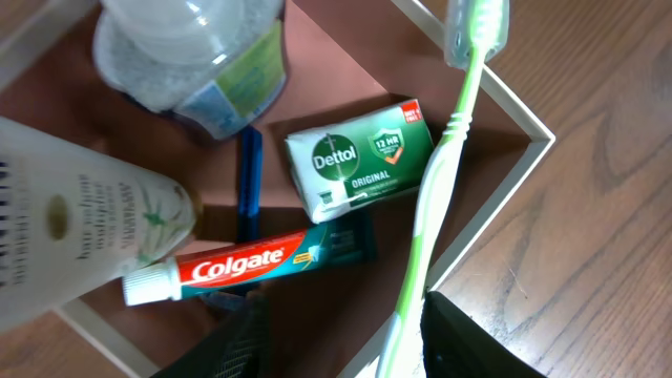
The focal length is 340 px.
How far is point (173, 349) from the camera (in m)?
0.157
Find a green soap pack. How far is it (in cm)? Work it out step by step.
Pixel: (358, 158)
Opposite edges: (295, 181), (430, 137)
Span in pixels = √((430 − 295)² + (181 − 137)²) = 142 px
Real span ≈ 8.7 cm
Depth = focal length × real span / span in pixels = 340 × 8.7 / 142 = 20.8 cm
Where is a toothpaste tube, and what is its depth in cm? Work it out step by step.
Pixel: (332, 245)
Opposite edges: (123, 286), (372, 234)
Span in pixels = √((372 − 123)² + (286 − 234)²) = 254 px
Real span ≈ 14.1 cm
Depth = focal length × real span / span in pixels = 340 × 14.1 / 254 = 18.9 cm
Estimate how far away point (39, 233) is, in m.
0.088
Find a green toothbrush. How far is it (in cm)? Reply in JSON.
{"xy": [477, 27], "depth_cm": 12.9}
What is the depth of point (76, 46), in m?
0.155
